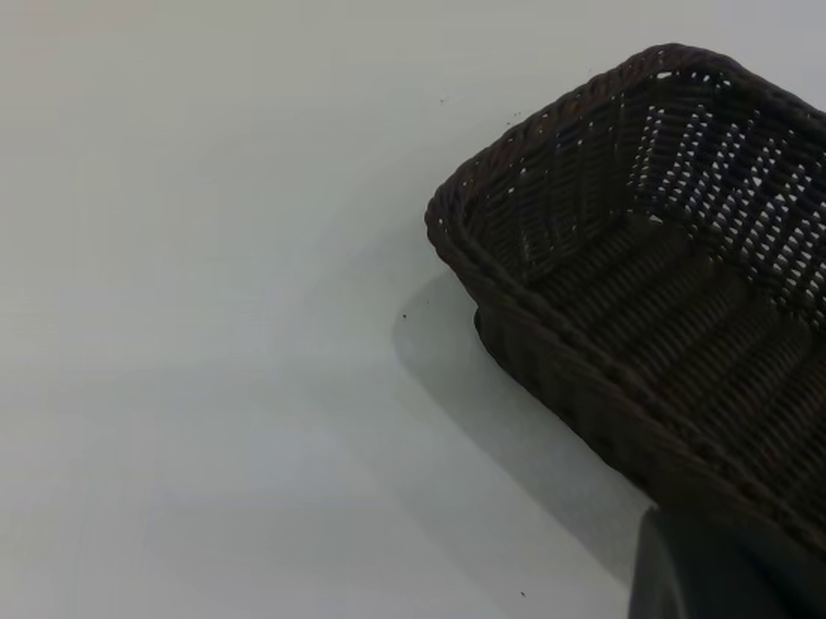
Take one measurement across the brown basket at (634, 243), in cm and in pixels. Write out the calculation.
Real size ≈ 21.4 cm
Opposite edges: (625, 63), (625, 474)
Size in pixels = 474 - 63 = 411 px
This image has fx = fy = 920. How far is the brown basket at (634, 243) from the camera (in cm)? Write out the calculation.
Depth = focal length · real size / size in pixels = 920 · 21.4 / 411 = 47.9 cm
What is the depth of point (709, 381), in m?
0.480
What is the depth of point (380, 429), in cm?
46.2
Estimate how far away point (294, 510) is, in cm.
43.7
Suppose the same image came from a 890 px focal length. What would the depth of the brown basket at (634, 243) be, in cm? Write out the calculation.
Depth = focal length · real size / size in pixels = 890 · 21.4 / 411 = 46.3 cm
